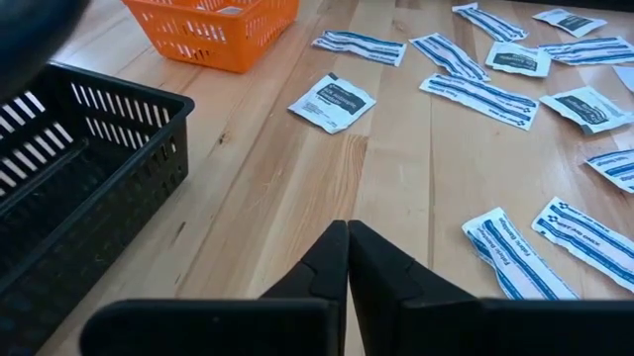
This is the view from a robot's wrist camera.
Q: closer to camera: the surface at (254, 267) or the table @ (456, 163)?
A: the surface at (254, 267)
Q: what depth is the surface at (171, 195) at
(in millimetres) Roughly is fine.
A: 200 millimeters
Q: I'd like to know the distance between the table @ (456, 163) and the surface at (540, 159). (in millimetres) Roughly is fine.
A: 62 millimeters
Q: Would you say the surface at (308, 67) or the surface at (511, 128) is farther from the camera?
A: the surface at (308, 67)
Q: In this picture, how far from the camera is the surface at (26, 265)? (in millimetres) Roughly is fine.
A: 115 millimeters
